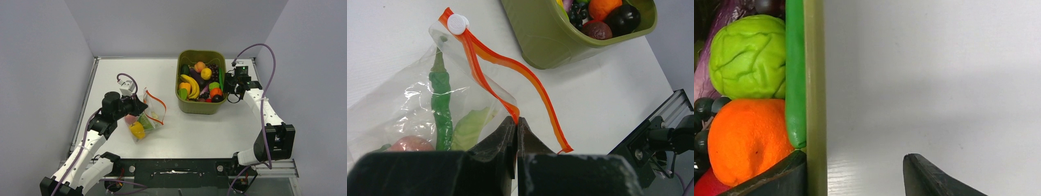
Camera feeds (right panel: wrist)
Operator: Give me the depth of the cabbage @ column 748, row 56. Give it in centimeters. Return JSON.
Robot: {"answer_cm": 18}
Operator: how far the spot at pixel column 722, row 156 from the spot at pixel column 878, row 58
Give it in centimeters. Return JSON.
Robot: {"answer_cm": 18}
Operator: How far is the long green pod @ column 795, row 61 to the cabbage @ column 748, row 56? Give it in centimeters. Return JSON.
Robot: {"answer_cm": 4}
